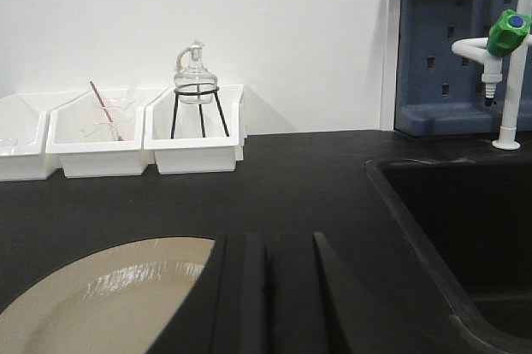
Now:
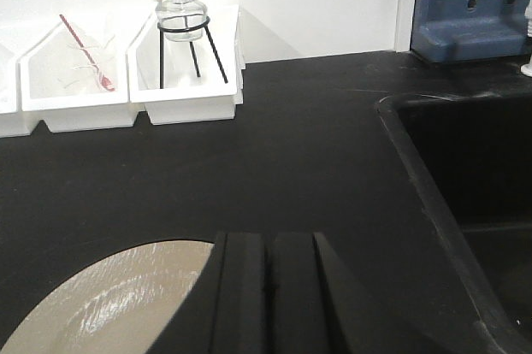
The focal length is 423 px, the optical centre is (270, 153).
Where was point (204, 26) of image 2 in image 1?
[214, 92]
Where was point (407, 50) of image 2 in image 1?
[391, 130]
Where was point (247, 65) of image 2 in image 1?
[249, 136]
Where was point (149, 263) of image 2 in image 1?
[150, 254]
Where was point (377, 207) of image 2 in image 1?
[361, 234]
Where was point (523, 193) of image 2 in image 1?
[508, 262]
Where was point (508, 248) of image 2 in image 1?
[499, 318]
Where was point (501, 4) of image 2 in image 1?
[471, 93]
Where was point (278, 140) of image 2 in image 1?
[273, 187]
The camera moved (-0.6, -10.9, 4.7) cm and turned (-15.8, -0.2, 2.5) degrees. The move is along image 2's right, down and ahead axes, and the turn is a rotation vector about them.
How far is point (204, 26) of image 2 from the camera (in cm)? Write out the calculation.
Same point in image 1: (214, 92)
Lens distortion: small
Without the rotation = (214, 92) rotated by (15.8, 0.2, -2.5) degrees = (205, -32)
Shift in y = -32 − 26 = -58 px
Pixels from centre = -32 − 153 = -185 px
Depth = (focal length × move down − pixels from centre × move ahead) / shift = (423 × (-10.9) − (-185) × 4.7) / (-58) = (-4610.7 − (-869.5)) / (-58) = -3741.2 / (-58) = 64.5 cm
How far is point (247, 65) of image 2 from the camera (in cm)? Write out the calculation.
Same point in image 1: (249, 136)
Lens distortion: small
Without the rotation = (249, 136) rotated by (15.8, 0.2, -2.5) degrees = (246, 16)
Shift in y = 16 − 65 = -49 px
Pixels from centre = 16 − 153 = -137 px
Depth = (focal length × move down − pixels from centre × move ahead) / shift = (423 × (-10.9) − (-137) × 4.7) / (-49) = (-4610.7 − (-643.9)) / (-49) = -3966.8 / (-49) = 81.0 cm
